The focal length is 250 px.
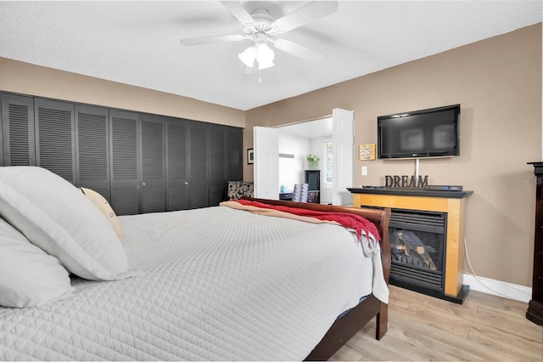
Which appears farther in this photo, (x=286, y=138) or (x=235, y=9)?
(x=286, y=138)

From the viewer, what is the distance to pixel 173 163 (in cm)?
446

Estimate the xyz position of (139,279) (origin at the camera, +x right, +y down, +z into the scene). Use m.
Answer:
(-0.45, 0.33, 0.87)

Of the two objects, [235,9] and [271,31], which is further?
[271,31]

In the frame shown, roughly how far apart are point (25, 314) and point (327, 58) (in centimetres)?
324

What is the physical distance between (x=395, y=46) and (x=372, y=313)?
8.61 ft

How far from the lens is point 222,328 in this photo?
0.88 m

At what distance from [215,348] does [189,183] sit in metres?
4.05

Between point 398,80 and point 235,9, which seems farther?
point 398,80

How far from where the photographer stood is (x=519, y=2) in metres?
2.04

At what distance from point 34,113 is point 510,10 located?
206 inches

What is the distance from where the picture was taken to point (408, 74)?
3090mm

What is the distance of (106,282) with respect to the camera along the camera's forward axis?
832 mm

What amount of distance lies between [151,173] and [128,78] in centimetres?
147

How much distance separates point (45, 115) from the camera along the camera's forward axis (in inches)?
132

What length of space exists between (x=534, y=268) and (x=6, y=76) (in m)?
5.77

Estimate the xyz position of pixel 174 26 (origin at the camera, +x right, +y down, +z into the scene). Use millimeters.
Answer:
(-919, -1457, 2402)

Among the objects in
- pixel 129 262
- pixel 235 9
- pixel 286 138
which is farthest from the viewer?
pixel 286 138

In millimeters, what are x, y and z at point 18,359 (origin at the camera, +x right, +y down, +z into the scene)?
(-569, 401, 571)

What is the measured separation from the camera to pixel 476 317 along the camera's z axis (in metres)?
2.09

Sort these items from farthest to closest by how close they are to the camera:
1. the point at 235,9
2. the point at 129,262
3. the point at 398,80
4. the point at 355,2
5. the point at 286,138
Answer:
the point at 286,138
the point at 398,80
the point at 355,2
the point at 235,9
the point at 129,262

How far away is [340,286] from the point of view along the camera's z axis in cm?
140

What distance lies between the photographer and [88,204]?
94 centimetres
